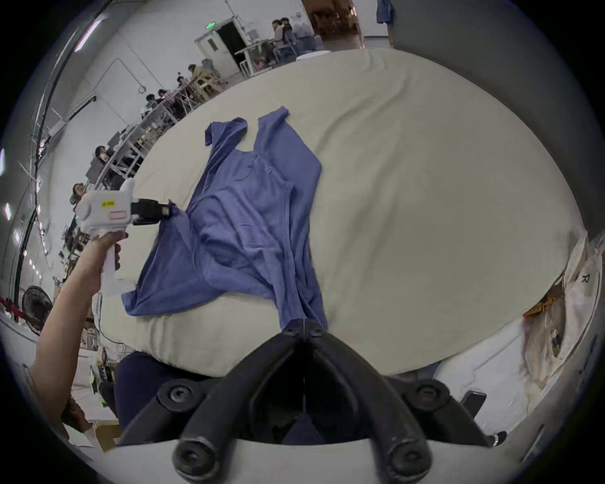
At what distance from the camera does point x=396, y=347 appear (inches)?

Roughly 6.2 inches.

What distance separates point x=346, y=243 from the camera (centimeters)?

That's 22.0 centimeters.

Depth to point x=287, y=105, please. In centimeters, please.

Looks like 42.3 centimeters.

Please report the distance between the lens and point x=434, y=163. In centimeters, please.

22.0 centimeters from the camera.

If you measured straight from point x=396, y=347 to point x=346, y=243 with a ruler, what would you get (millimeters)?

It comes to 139 millimeters.

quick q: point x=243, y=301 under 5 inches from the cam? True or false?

false

